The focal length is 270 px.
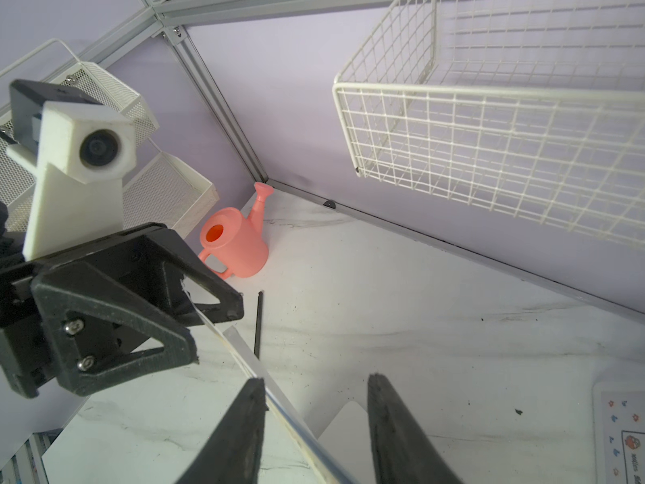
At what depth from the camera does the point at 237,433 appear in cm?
6.9

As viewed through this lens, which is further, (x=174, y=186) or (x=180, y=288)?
(x=174, y=186)

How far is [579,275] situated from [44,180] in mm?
586

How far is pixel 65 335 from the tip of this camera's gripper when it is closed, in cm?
12.9

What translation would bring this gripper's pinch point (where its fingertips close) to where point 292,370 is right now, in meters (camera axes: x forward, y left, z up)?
(0.372, 0.049, -0.156)

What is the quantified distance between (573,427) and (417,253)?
0.932ft

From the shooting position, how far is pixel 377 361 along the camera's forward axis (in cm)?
44.1

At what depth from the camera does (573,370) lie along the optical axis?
371 millimetres

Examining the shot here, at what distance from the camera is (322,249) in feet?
1.90

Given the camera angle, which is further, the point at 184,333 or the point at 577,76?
the point at 577,76

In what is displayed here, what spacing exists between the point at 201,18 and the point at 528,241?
59.1 centimetres

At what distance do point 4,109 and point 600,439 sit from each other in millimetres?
855

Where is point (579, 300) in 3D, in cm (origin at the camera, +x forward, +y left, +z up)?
(40.7, -37.0, -7.8)

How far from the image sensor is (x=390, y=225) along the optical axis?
0.57 m

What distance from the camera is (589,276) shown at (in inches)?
15.82

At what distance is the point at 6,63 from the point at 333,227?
55.9 centimetres

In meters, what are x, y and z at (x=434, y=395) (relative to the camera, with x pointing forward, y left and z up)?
(0.397, -0.159, -0.204)

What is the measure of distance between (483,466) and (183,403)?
475 millimetres

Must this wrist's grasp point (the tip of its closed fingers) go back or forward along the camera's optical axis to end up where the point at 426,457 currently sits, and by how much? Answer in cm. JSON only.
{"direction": "back", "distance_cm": 3.4}

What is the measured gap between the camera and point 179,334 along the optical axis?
4.94 inches

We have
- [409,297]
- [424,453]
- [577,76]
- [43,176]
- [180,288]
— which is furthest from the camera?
[409,297]

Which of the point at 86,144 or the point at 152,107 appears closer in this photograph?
the point at 86,144

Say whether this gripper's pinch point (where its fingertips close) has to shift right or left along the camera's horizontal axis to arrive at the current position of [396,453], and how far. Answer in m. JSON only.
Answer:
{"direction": "right", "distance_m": 0.021}

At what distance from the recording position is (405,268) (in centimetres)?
50.7

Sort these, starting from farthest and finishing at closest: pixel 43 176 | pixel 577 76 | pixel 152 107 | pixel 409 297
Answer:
pixel 152 107 > pixel 409 297 > pixel 577 76 > pixel 43 176

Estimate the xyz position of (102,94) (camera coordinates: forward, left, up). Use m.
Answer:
(0.411, 0.348, 0.218)

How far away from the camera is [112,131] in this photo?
0.14 m
